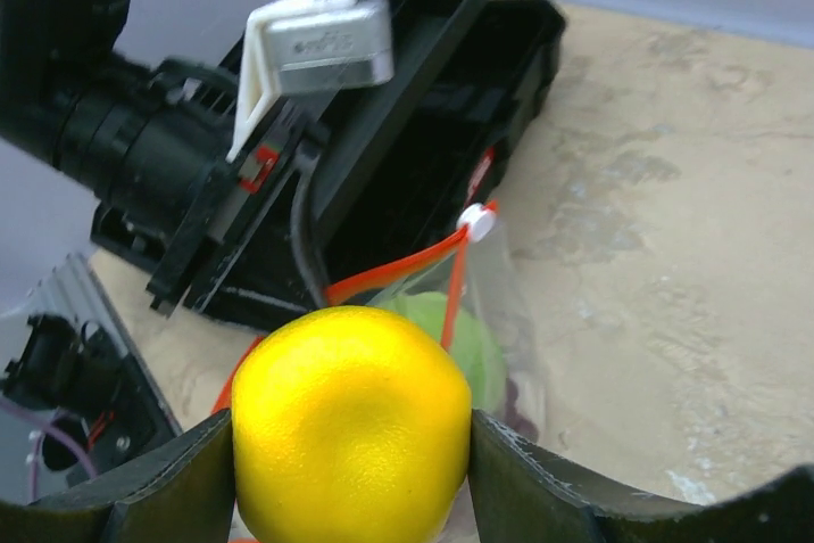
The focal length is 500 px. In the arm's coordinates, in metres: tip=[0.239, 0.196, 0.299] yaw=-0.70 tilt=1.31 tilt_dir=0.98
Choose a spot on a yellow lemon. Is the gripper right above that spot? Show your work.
Yellow lemon: at (352, 395)
Spot straight below the gripper: (355, 401)
Error right in the picture ~ 0.011 m
Error up in the picture ~ -0.008 m
Picture right, in the arm's axes = (cos(yaw), sin(yaw)) = (cos(-0.70), sin(-0.70)) = (0.765, -0.644)
Picture up, in the arm's axes = (-sin(yaw), cos(yaw)) = (0.644, 0.765)
Move = error right * picture right + error up * picture up = 0.011 * (0.765, -0.644) + (-0.008) * (0.644, 0.765) = (0.003, -0.013) m
New position = tip + move = (0.239, 0.196) + (0.003, -0.013) = (0.242, 0.183) m
Distance to move = sqrt(0.003**2 + (-0.013)**2) = 0.013 m
Lined up (within 0.02 m)? 0.013 < 0.02, so yes
